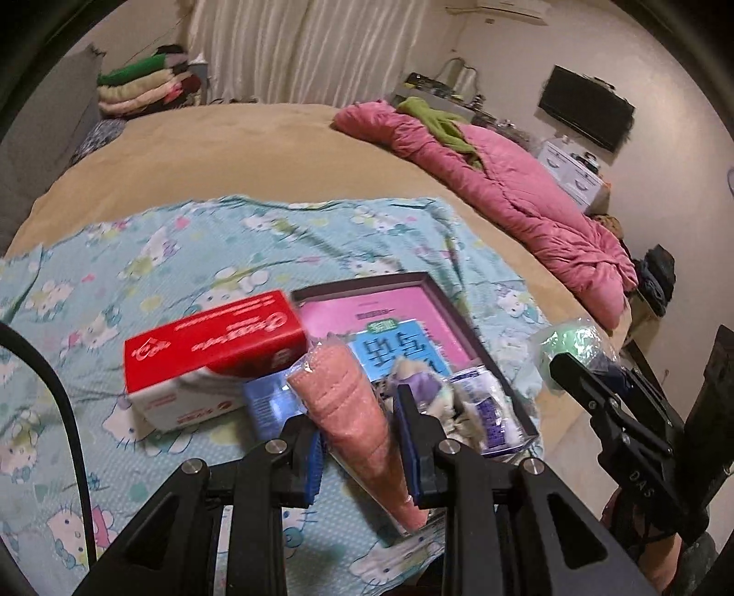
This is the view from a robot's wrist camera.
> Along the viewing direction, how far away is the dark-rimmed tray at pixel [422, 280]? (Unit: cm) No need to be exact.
44 centimeters from the camera.
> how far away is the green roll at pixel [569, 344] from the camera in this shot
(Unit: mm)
Roughly 146 millimeters.
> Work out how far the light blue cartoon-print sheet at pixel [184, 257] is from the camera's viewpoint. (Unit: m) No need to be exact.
The depth is 0.37 meters.
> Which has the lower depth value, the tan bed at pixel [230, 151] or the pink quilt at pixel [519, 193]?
It looks like the tan bed is nearer.
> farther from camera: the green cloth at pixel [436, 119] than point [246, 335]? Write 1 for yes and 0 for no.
1
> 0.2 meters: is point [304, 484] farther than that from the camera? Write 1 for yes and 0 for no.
0
